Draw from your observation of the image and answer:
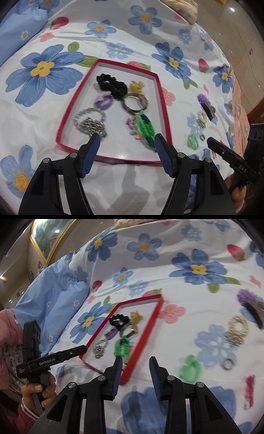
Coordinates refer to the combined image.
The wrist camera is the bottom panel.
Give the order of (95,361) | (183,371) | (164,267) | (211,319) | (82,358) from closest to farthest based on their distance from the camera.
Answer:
(183,371) → (211,319) → (95,361) → (82,358) → (164,267)

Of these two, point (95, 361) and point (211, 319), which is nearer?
point (211, 319)

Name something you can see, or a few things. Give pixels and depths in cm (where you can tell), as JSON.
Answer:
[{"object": "light green hair tie", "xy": [191, 369]}, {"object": "pearl bracelet", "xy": [237, 329]}, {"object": "red-rimmed tray", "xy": [146, 328], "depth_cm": 23.9}, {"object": "green braided bracelet", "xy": [122, 348]}, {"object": "ring", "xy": [228, 364]}, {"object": "blue pillow", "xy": [57, 298], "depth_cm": 64.9}]

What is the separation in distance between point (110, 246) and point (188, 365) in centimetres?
65.7

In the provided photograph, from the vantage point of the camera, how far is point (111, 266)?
0.53 metres

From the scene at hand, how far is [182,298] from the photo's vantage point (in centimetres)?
28.2

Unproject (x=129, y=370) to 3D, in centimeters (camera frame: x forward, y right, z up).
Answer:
(19.3, -0.9, -7.5)

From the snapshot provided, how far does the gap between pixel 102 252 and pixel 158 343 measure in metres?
0.61

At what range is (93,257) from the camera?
1.643ft

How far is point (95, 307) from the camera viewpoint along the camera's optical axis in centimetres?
54.7

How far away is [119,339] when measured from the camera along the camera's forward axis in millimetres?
264

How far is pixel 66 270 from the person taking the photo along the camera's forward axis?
2.095 feet

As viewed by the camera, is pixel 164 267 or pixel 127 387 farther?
pixel 164 267

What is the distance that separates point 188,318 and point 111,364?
0.750ft

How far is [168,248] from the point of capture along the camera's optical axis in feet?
1.16

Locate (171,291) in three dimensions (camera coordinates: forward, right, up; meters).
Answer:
(0.325, 0.134, 0.146)

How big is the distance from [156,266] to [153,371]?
0.52 metres

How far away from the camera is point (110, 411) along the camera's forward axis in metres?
0.14
